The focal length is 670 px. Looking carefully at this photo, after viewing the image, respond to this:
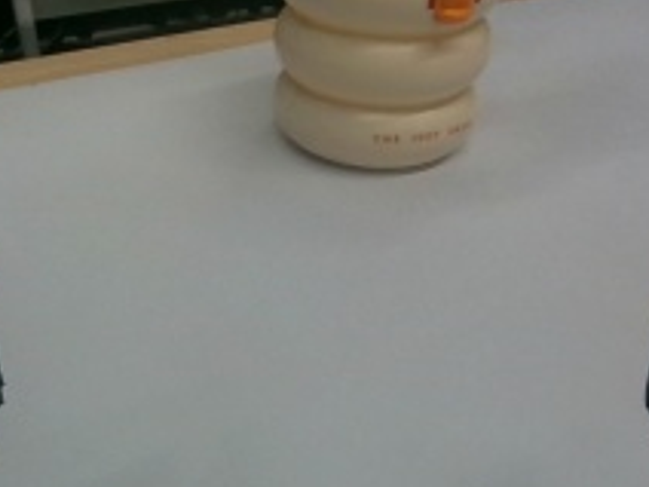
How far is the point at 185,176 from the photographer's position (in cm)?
31.2

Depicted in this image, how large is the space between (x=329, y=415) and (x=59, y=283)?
11.6 cm

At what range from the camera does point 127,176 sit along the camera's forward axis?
0.309 meters

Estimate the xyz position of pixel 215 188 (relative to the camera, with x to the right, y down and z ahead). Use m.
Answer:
(-0.051, -0.025, 0.305)

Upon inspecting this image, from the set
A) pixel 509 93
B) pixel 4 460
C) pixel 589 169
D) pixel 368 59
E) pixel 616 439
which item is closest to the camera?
pixel 4 460

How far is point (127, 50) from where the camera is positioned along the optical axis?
47.9cm

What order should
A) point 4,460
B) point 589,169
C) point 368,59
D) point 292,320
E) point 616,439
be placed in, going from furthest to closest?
point 589,169, point 368,59, point 292,320, point 616,439, point 4,460

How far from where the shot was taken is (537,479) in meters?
0.193

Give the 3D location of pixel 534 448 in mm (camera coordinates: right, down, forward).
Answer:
(61, 60, 201)

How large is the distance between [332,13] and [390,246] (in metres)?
0.101

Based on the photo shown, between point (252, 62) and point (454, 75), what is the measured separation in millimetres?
171

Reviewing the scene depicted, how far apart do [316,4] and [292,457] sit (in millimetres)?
188

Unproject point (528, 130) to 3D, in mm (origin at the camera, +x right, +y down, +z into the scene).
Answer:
(108, -61, 369)

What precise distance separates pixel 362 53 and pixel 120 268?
0.136m

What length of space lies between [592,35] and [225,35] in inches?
10.61

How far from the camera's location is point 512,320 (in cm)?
24.6

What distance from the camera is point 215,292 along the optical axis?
0.812 feet

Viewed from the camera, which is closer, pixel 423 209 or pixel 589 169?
pixel 423 209

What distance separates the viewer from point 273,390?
21.1 centimetres

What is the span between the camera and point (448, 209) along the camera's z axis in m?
0.302

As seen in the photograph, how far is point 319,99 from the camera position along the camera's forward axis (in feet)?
1.019

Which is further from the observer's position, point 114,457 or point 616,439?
point 616,439

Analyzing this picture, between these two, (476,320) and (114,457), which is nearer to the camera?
(114,457)
